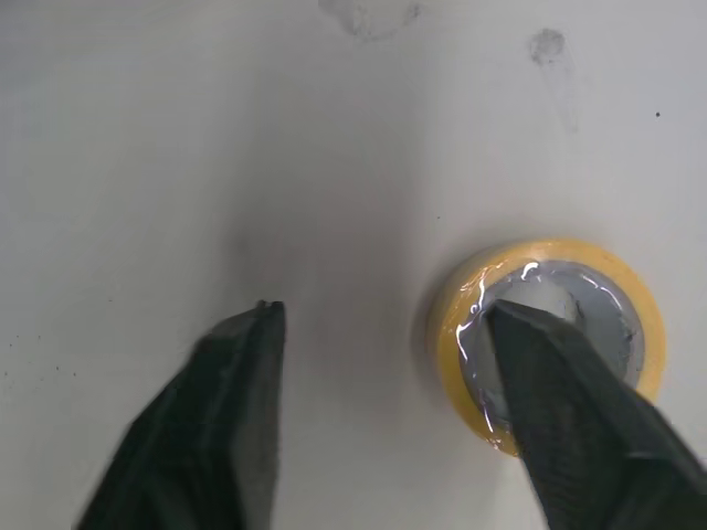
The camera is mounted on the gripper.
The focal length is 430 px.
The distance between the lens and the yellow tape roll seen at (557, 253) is 3.8 in.
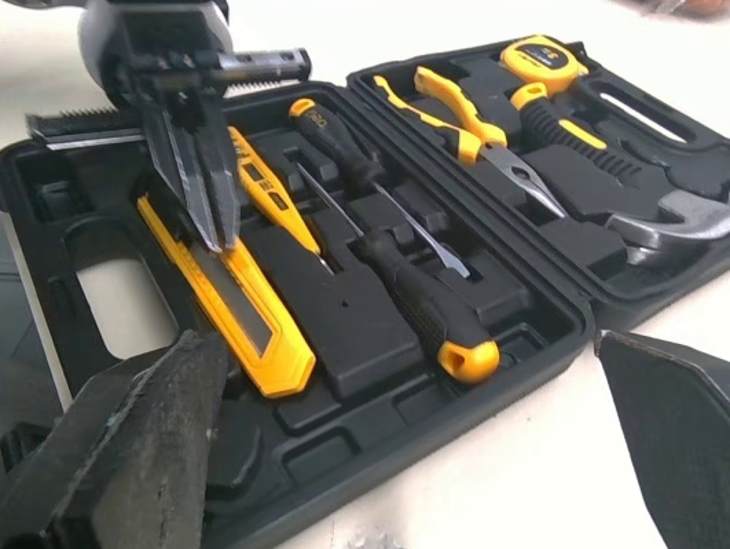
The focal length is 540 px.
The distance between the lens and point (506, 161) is 11.6 in.
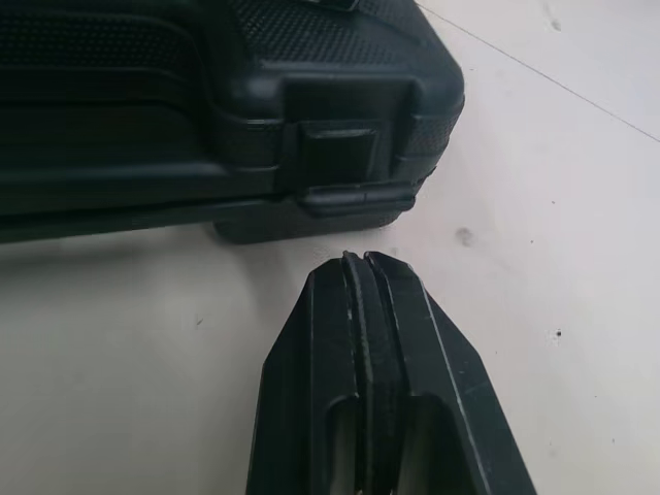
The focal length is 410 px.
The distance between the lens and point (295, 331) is 2.6 in.
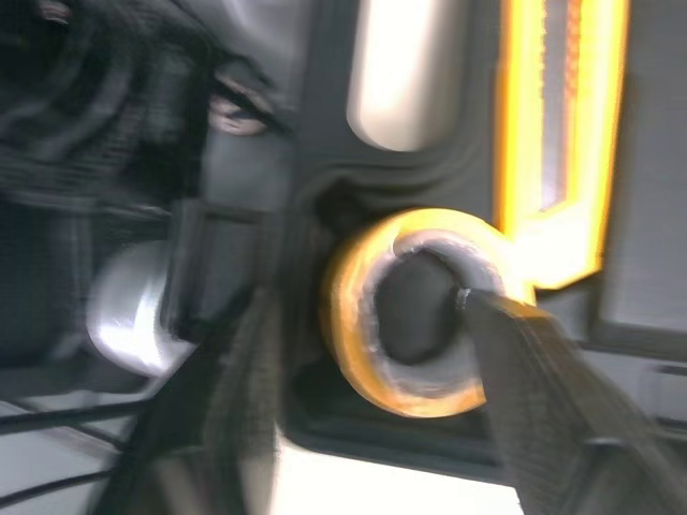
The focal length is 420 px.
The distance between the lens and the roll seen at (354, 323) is 3.8 in.
